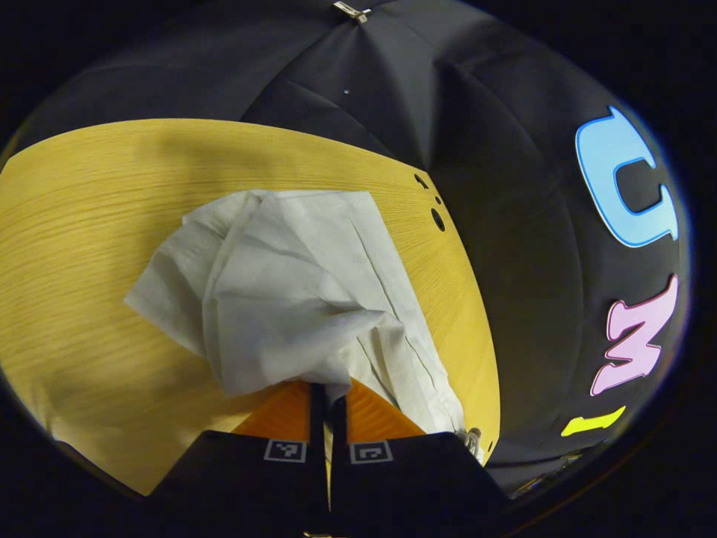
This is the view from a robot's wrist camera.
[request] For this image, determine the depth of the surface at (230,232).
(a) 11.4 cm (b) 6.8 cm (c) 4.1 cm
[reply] a
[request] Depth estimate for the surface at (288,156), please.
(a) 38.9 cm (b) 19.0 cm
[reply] b
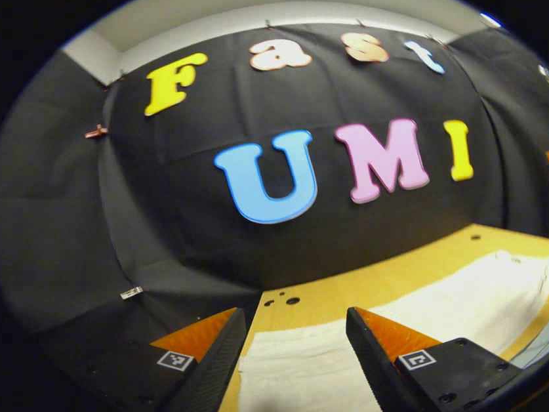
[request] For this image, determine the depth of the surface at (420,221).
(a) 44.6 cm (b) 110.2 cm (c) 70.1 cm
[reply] c
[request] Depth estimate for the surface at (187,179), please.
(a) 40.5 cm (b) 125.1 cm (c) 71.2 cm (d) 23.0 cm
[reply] c
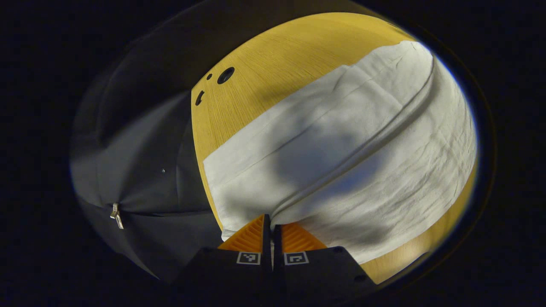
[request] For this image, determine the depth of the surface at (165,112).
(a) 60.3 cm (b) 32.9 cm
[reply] b
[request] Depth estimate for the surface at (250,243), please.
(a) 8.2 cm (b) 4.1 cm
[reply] a
